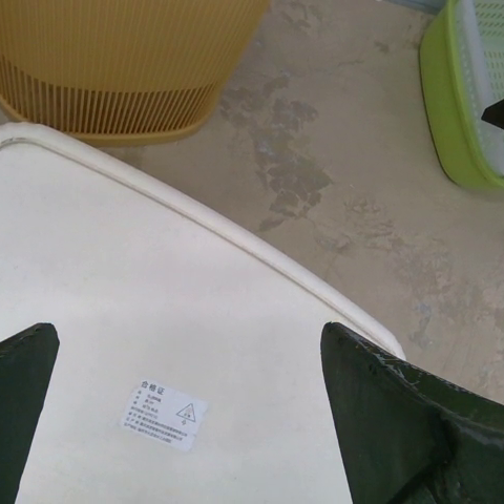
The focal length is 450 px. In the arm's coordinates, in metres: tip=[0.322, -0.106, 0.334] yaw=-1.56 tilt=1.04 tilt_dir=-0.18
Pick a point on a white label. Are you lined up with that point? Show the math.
White label: at (162, 414)
Spot straight below the gripper: (132, 330)
Gap right in the image ≈ 0.019 m
Gap up in the image ≈ -0.049 m
Image right, in the arm's axes = (cos(yaw), sin(yaw)) = (cos(-1.56), sin(-1.56)) = (0.011, -1.000)
Image up, in the arm's axes = (-sin(yaw), cos(yaw)) = (1.000, 0.011)
Move = gap right · image right + gap up · image up = 0.019 · (0.011, -1.000) + (-0.049) · (1.000, 0.011) = (-0.049, -0.020) m
Goal = tip + move = (0.322, -0.106) + (-0.049, -0.020) = (0.273, -0.126) m
Distance to move = √((-0.049)² + (-0.020)²) = 0.053 m
Lined up (within 0.02 m)? 0.053 ≥ 0.02, so no
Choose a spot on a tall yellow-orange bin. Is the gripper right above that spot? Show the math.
Tall yellow-orange bin: at (109, 68)
Spot straight below the gripper: (132, 330)
Gap right in the image ≈ -0.017 m
Gap up in the image ≈ 0.196 m
Image right, in the arm's axes = (cos(yaw), sin(yaw)) = (cos(-1.56), sin(-1.56)) = (0.011, -1.000)
Image up, in the arm's axes = (-sin(yaw), cos(yaw)) = (1.000, 0.011)
Move = gap right · image right + gap up · image up = -0.017 · (0.011, -1.000) + 0.196 · (1.000, 0.011) = (0.196, 0.019) m
Goal = tip + move = (0.322, -0.106) + (0.196, 0.019) = (0.518, -0.087) m
Distance to move = √(0.196² + 0.019²) = 0.197 m
Lined up (within 0.02 m)? 0.197 ≥ 0.02, so no
